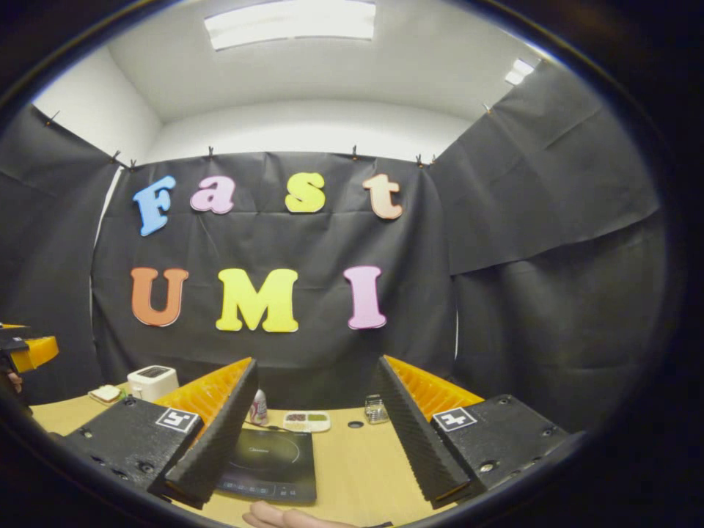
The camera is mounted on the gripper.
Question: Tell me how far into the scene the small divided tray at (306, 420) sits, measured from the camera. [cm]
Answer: approximately 64.0 cm

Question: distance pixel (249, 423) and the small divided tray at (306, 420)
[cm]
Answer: approximately 20.2 cm

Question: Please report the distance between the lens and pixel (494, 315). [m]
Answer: approximately 0.825 m

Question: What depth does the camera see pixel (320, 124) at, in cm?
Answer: approximately 169.2 cm

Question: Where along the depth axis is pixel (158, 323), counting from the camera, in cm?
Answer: approximately 74.7 cm

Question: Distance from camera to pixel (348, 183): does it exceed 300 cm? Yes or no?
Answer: no

